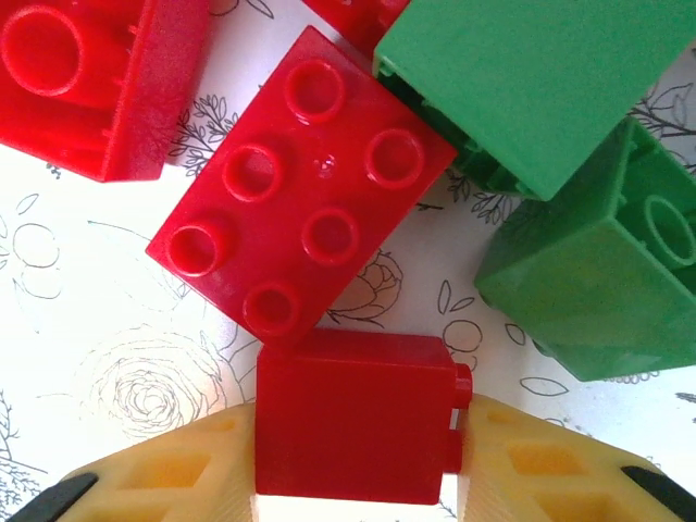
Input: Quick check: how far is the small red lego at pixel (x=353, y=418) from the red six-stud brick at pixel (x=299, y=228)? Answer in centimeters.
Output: 4
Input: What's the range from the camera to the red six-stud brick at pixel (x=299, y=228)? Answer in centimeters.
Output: 7
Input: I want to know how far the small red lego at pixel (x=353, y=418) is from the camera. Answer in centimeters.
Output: 8
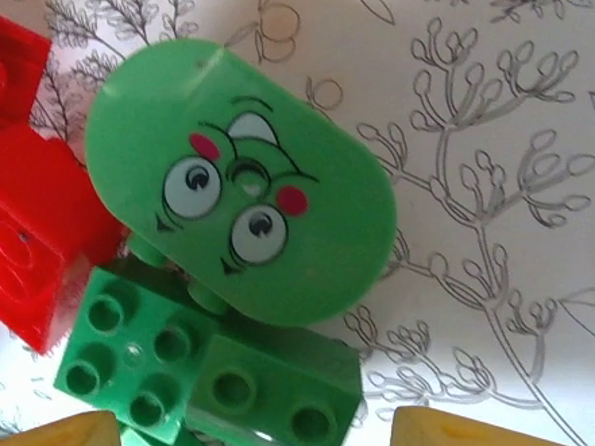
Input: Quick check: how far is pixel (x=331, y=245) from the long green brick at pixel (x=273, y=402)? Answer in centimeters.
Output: 3
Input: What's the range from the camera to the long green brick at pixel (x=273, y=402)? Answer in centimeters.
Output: 10
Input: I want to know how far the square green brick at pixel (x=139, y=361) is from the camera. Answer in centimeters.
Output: 11
